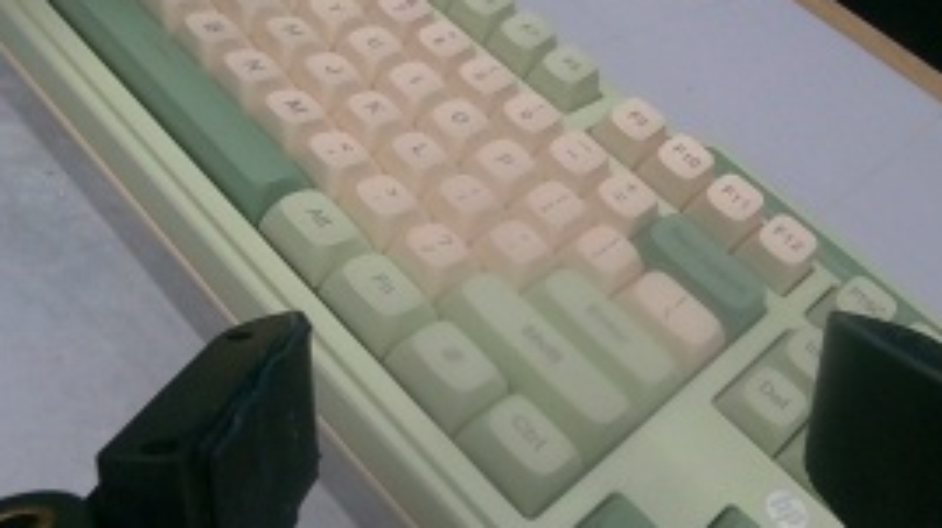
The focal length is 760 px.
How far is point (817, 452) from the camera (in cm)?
9.8
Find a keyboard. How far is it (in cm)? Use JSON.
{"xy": [397, 173], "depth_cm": 19.8}
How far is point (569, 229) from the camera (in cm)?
19.8
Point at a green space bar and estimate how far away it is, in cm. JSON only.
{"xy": [222, 138], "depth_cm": 18.4}
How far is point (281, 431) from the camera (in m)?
0.090
